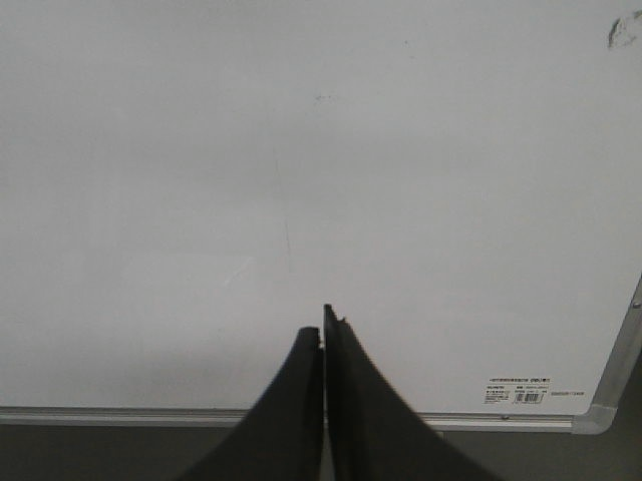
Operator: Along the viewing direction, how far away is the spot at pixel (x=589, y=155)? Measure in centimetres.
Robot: 29.5 centimeters
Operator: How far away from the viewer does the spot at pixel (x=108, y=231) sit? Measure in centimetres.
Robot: 31.8 centimeters
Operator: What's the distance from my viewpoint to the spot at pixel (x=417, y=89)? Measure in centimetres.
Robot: 27.7 centimeters
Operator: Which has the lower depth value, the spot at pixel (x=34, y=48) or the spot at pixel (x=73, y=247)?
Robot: The spot at pixel (x=34, y=48)
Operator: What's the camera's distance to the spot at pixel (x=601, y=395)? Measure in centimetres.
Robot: 38.5 centimeters
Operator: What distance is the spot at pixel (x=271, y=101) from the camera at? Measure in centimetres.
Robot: 28.1 centimeters
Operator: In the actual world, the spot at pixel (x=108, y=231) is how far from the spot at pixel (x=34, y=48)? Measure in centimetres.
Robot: 11.3 centimeters
